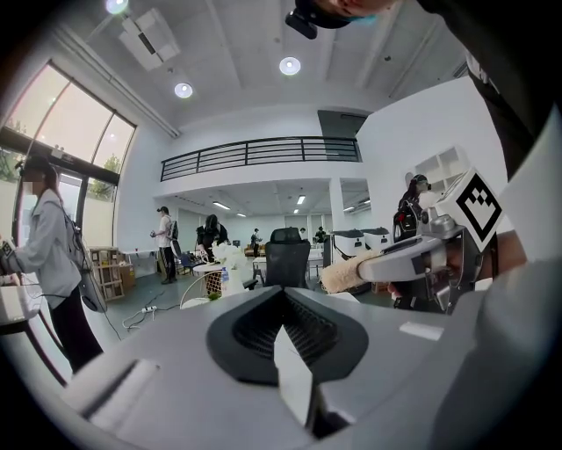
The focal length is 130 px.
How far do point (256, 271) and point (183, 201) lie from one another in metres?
4.66

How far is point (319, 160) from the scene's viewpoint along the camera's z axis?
121.44 inches

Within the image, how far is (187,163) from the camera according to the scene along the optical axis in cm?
333.8

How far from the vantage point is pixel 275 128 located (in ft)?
10.91

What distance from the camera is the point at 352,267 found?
149 millimetres

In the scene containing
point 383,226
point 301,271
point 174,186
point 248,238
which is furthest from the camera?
point 248,238

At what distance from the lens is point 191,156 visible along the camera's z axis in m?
3.35

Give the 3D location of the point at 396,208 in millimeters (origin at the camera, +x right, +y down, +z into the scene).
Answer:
(2120, -239, 1932)

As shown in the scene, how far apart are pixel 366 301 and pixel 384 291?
0.46 meters

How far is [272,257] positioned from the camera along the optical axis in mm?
1406

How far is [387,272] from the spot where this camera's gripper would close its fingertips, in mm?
107

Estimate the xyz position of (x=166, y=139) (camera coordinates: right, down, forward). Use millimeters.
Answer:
(-3908, -2866, 3291)

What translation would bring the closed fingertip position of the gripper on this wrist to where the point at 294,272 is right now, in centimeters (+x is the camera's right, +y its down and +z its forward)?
(14.5, 45.1, 116.6)

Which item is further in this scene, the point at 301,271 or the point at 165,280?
the point at 165,280

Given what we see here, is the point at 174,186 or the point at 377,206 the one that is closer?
the point at 377,206

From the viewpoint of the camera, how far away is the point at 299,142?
321.2 centimetres

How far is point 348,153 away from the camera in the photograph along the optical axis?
3154 mm

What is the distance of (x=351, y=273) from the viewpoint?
0.15 m

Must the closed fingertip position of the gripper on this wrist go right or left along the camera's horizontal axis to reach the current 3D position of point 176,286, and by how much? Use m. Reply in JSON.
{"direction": "left", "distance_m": 2.406}

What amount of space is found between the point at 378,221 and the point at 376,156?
1438 millimetres

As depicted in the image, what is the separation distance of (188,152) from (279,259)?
4.36m

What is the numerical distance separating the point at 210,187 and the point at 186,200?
2.47 m

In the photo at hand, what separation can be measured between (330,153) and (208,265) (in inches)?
145.80

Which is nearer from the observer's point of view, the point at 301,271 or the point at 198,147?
the point at 301,271

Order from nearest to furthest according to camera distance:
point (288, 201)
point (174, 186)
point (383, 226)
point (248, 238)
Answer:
point (383, 226)
point (174, 186)
point (288, 201)
point (248, 238)

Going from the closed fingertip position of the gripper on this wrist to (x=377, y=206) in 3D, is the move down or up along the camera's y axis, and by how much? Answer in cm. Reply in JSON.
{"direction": "up", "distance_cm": 40.7}

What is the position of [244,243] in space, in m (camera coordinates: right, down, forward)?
(-1.624, 0.985, 6.020)
